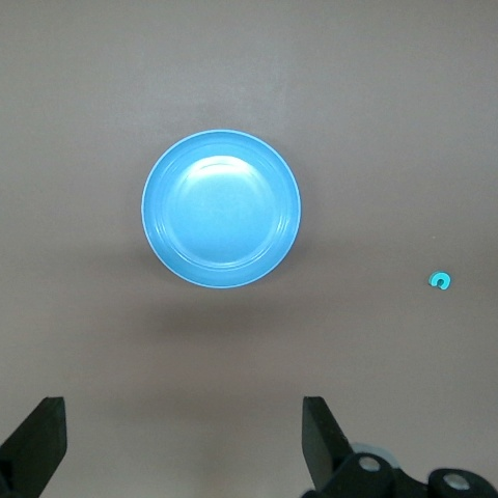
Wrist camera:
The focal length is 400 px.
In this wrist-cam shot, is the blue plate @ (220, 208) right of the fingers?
yes
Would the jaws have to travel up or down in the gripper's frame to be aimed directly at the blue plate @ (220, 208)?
up
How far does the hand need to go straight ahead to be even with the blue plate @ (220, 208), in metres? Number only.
0.364
